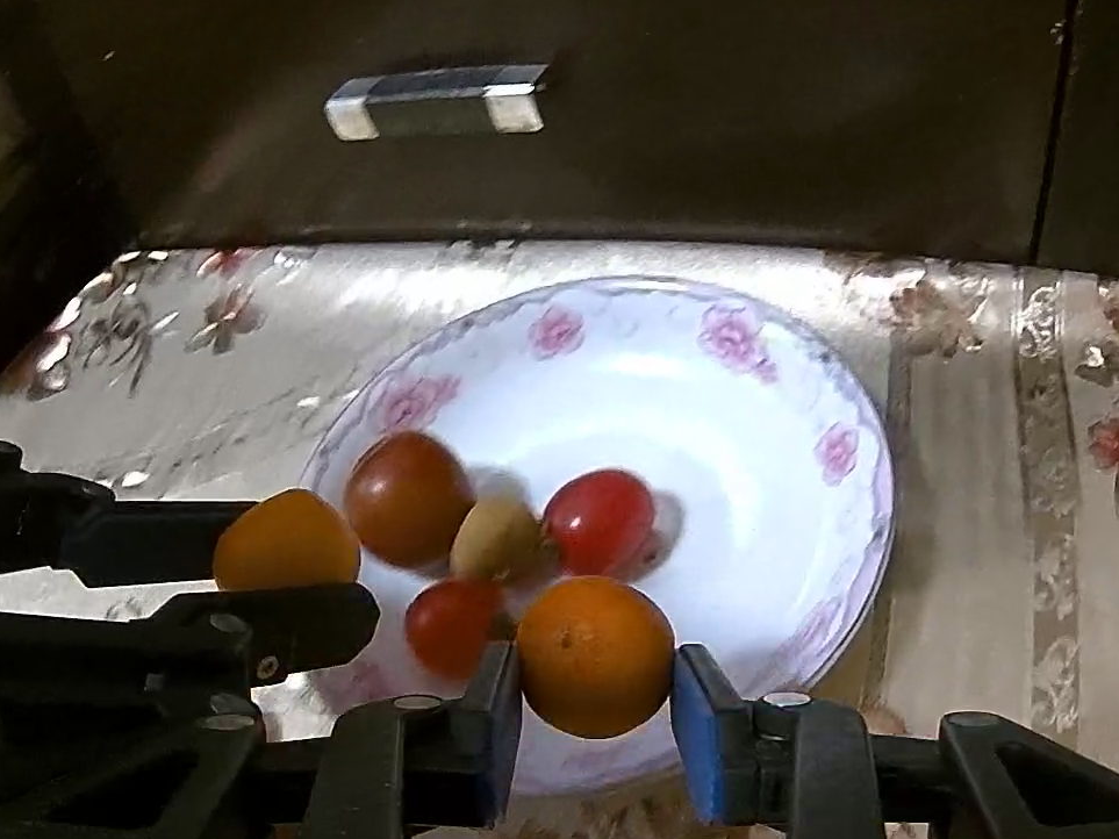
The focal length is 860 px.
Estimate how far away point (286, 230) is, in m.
0.391
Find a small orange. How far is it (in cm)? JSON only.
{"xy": [289, 540], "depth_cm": 18.1}
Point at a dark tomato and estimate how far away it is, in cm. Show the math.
Location: (600, 520)
Opposite edges: (554, 547), (652, 498)
Span in the image = √((652 - 554)² + (547 - 498)²) = 110 px
Actual span ≈ 3.1 cm
Depth = focal length · actual span / span in the image = 860 · 3.1 / 110 = 24.2 cm
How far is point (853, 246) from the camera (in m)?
0.307
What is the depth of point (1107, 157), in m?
0.242
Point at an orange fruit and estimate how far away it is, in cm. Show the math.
Location: (593, 640)
Opposite edges: (594, 576), (594, 738)
Span in the image = 738 - 576 = 162 px
Actual span ≈ 2.6 cm
Depth = focal length · actual span / span in the image = 860 · 2.6 / 162 = 13.8 cm
